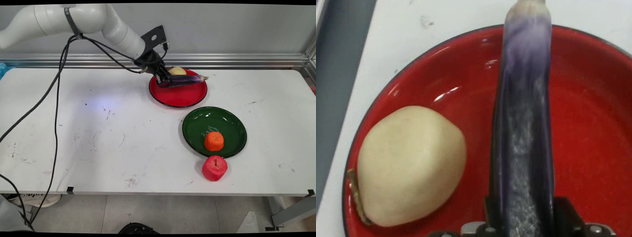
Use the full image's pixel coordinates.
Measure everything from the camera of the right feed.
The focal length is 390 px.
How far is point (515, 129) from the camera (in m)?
0.184
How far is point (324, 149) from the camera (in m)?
0.353
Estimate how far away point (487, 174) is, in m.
0.304
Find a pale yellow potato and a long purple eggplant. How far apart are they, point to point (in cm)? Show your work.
Pale yellow potato: at (411, 165), depth ≈ 25.2 cm
Long purple eggplant: at (525, 127), depth ≈ 18.4 cm
Difference in the image plane ≈ 6.6 cm
Depth difference = 25.2 - 18.4 = 6.8 cm
Total distance = √(difference in the image plane² + depth difference²) = √(6.6² + 6.8²) = 9.5 cm
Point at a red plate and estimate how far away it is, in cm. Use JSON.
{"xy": [617, 141], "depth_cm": 28.6}
